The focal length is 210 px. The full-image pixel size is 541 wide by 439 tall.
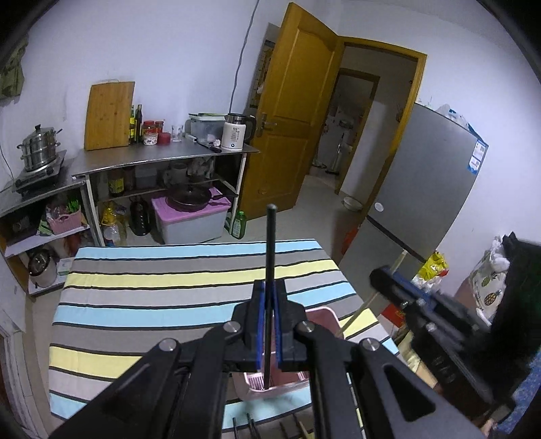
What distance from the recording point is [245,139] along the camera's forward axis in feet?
4.17

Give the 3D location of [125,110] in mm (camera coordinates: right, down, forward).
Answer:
(-888, -760, 904)

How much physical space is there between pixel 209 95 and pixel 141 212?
3.373 ft

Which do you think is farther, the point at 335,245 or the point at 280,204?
the point at 280,204

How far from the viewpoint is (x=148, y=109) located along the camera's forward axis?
1055 millimetres

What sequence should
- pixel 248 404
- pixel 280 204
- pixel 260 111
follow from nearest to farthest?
pixel 248 404, pixel 260 111, pixel 280 204

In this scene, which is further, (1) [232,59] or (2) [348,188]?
(2) [348,188]

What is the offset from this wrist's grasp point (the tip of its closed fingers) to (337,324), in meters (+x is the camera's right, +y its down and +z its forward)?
(0.104, 0.103, 0.147)

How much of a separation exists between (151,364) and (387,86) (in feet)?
10.67

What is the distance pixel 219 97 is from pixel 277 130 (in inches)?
21.18

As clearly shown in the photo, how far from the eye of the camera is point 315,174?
3.60 meters

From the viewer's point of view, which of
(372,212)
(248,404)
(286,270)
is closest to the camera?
(248,404)

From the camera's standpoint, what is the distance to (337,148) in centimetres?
376.0

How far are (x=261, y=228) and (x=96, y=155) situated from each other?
1485mm

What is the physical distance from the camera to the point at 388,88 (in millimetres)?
1964

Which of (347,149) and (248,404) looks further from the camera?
(347,149)

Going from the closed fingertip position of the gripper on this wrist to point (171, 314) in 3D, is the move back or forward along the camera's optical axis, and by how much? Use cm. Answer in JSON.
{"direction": "forward", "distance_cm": 22.6}

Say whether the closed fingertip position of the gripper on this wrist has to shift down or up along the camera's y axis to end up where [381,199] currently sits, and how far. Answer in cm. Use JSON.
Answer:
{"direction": "up", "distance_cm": 22.5}

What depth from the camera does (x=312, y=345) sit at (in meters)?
0.07

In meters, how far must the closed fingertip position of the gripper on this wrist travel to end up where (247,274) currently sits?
0.39

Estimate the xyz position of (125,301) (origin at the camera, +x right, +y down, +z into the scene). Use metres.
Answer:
(-0.294, 0.144, 0.340)

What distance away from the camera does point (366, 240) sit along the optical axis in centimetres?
122.2

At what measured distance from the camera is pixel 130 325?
0.30 metres

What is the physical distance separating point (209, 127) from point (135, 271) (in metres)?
1.17

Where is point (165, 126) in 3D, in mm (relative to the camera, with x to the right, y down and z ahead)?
(-727, -757, 1216)

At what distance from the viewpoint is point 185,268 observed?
471 mm

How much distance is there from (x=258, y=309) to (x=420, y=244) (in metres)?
1.23
